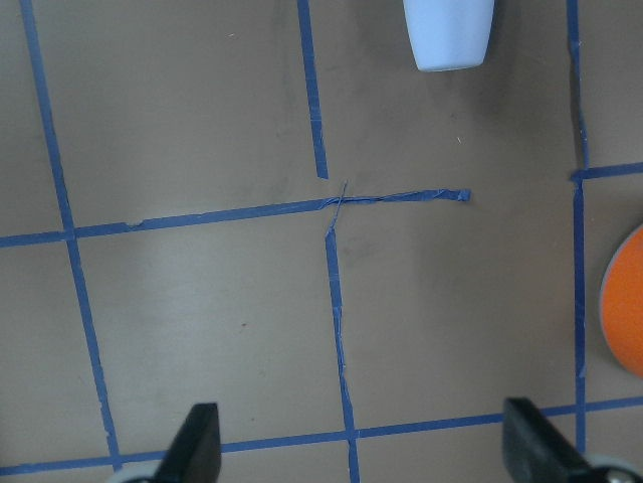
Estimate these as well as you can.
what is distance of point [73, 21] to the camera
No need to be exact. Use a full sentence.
The estimated depth of point [73, 21] from the camera is 408 millimeters.
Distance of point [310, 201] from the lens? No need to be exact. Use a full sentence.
Relative to the camera, point [310, 201] sits at a depth of 434 millimeters.
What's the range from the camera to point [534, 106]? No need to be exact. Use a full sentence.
Relative to the camera, point [534, 106] sits at a depth of 422 millimeters.
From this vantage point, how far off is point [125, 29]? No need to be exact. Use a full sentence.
Point [125, 29] appears at a camera distance of 409 millimeters.
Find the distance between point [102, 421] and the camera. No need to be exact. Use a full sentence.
The camera is separated from point [102, 421] by 467 millimeters.
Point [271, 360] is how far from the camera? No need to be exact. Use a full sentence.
The camera sees point [271, 360] at a depth of 458 millimeters.
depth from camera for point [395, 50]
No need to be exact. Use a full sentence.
The z-distance from the camera to point [395, 50] is 414 millimeters.
